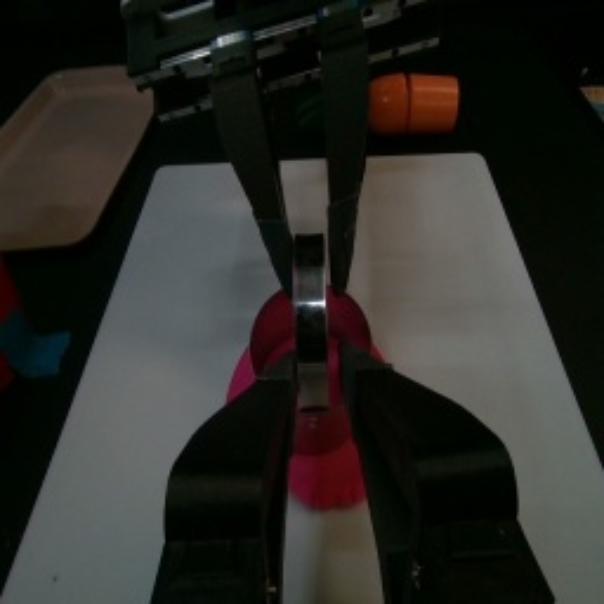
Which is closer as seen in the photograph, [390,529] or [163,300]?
[390,529]

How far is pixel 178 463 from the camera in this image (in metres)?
0.076

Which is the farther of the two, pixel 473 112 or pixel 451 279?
pixel 473 112

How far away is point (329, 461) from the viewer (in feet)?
0.548

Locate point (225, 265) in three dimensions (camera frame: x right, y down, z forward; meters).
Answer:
(-0.054, -0.021, 0.252)

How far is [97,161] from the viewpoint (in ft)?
1.077

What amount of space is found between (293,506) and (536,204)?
9.30 inches

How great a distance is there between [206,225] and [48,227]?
0.421 ft

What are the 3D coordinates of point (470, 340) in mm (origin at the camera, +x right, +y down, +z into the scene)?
(95, 14, 210)

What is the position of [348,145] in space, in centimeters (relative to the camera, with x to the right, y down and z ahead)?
(1.8, -5.0, 15.1)

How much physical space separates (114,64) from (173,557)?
0.484m

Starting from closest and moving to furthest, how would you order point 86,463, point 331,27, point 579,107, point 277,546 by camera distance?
point 277,546, point 331,27, point 86,463, point 579,107

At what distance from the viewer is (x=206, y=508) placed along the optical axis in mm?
70

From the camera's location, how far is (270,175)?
0.154 meters

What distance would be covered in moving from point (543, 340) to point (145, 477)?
0.730 feet

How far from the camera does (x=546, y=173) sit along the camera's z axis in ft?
0.931

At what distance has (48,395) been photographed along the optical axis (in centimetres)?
21.0

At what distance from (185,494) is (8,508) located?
0.170 meters

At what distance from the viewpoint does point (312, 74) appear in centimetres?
16.1

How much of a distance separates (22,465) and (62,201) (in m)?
0.177

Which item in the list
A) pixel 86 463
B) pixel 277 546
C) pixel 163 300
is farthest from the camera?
pixel 163 300

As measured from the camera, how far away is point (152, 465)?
0.605 feet

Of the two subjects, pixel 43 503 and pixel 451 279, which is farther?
pixel 451 279
